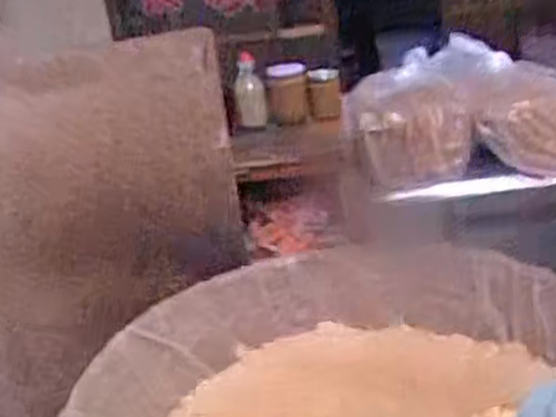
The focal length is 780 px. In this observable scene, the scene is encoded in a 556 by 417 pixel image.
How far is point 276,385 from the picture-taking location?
119.6cm

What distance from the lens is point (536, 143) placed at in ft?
3.843

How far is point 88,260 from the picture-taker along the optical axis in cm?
140.7

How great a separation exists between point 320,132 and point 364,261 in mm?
237

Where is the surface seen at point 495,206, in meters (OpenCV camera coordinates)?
(0.335, -0.003, 1.198)

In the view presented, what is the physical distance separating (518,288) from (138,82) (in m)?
0.695

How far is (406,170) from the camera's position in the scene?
1.200m

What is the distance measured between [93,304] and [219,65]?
0.510 m

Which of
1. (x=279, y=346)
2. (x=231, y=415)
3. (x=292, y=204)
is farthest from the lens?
(x=292, y=204)

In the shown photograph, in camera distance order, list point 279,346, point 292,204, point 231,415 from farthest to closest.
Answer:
point 292,204 > point 279,346 > point 231,415

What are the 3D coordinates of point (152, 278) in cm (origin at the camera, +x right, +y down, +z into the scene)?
(-23.8, 13.2, 147.0)

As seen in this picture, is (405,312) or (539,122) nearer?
(539,122)

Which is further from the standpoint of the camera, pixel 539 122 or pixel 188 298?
pixel 188 298

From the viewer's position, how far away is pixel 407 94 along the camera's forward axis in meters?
1.250

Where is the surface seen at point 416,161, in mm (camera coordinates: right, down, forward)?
(212, -71, 1194)

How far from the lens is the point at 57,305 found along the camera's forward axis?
146.0 cm

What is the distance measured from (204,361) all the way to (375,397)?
32.3 cm

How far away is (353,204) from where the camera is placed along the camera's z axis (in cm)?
129.1

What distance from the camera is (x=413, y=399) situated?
1152mm

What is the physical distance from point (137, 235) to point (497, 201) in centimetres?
62.6

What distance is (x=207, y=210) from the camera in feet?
4.567

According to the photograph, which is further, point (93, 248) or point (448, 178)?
point (93, 248)

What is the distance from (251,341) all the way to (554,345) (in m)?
0.503
